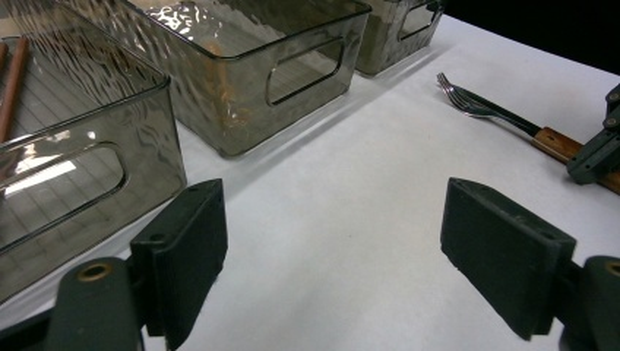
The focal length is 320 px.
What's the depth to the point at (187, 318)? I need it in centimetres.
approximately 7.2 centimetres

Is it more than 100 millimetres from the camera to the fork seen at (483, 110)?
yes

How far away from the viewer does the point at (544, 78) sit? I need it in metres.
approximately 0.389 metres

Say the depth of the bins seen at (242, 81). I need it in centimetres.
approximately 18.4 centimetres

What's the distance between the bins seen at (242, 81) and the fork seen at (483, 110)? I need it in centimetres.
approximately 23.6 centimetres

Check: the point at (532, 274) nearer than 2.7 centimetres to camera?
no

